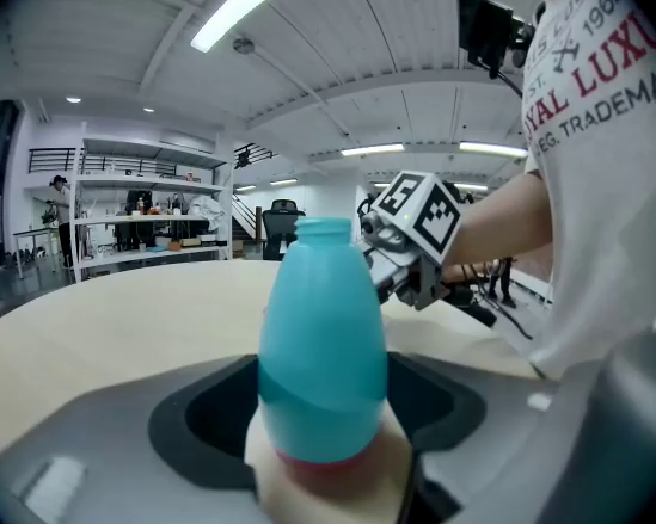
Tell me if the spot at pixel <418, 122> is beyond 6 metres from the camera. Write 1 for yes and 0 for no. Answer: 0
Tell me if the spot at pixel <214, 223> is beyond 1 metre from the camera. Write 1 for yes and 0 for no. Answer: 1
Tell me if the spot at pixel <336, 137> is beyond 1.4 metres from the camera. Write 1 for yes and 0 for no. Answer: 1
Tell me if the spot at pixel <188, 246> is beyond 0.9 metres from the camera. Write 1 for yes and 0 for no. Answer: 1
Tell me if the spot at pixel <238, 113> is beyond 1 metre from the camera. Write 1 for yes and 0 for no. Answer: 1
Tell me if the spot at pixel <280, 236> is beyond 3 metres from the camera. Write 1 for yes and 0 for no. Answer: 0
How long would a straight line from the spot at pixel <434, 117> to the spot at pixel <280, 236> be? Answer: ~3.06 metres
depth from camera for the spot at pixel <434, 117> Answer: ~2.23 metres
